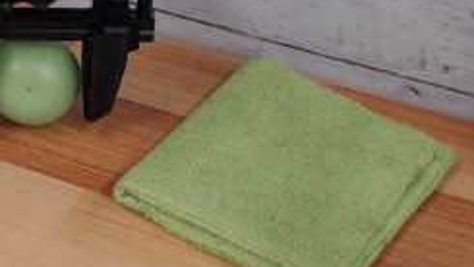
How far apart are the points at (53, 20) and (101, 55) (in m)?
0.025
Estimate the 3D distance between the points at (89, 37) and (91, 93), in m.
0.027
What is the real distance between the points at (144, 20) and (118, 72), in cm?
2.4
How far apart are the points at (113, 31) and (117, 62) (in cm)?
1.5
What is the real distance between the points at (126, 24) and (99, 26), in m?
0.012
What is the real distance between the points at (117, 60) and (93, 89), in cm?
1.8
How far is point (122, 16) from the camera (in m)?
0.485
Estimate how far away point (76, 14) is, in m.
0.491
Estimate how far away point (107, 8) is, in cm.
48.3
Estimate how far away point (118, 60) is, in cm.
49.0
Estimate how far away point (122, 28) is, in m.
0.481
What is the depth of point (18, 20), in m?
0.487
